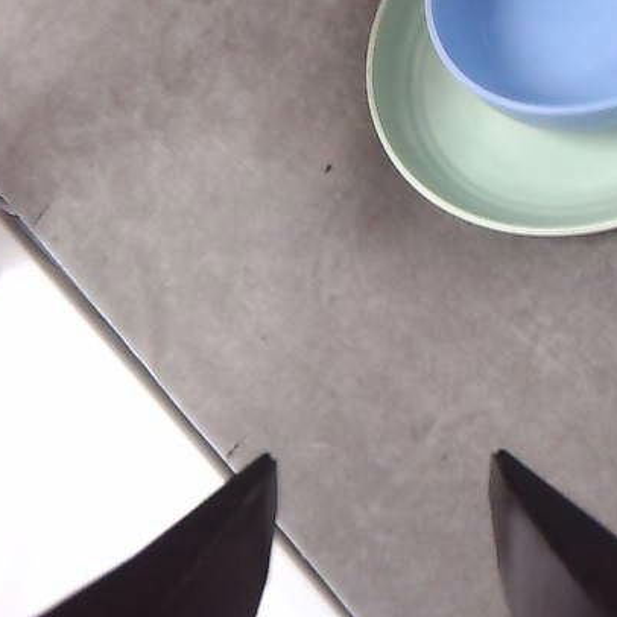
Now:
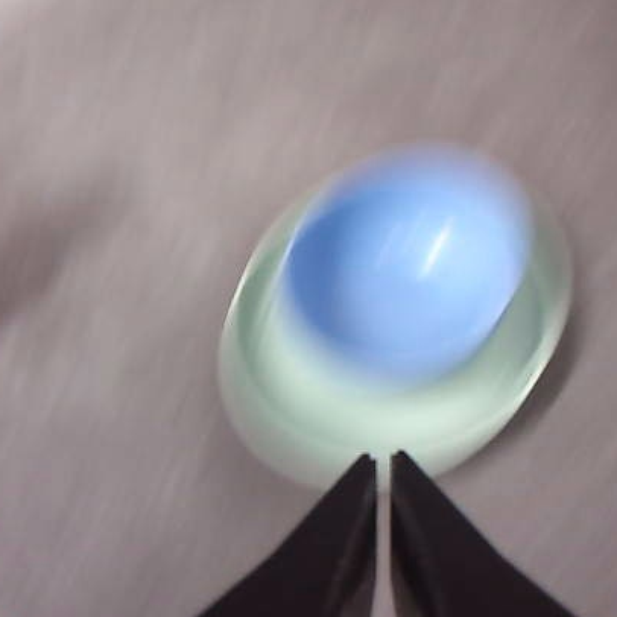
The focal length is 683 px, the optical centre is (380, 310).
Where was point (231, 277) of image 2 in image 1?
[364, 16]
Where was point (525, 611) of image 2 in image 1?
on the gripper
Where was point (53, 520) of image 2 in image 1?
[210, 304]
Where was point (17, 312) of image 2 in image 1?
[138, 85]
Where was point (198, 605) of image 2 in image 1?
[366, 387]
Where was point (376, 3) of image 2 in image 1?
out of view
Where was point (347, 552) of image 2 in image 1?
on the gripper
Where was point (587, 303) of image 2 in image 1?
out of view
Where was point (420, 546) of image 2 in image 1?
on the gripper
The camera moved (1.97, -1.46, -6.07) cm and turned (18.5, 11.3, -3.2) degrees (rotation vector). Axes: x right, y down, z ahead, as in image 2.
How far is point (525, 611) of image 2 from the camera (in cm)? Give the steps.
Match in image 1: it moves with the camera, so can't triangulate
Depth ≈ 7.4 cm
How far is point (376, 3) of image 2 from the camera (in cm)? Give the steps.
Match in image 1: out of view, so can't triangulate
Depth ≈ 60.5 cm
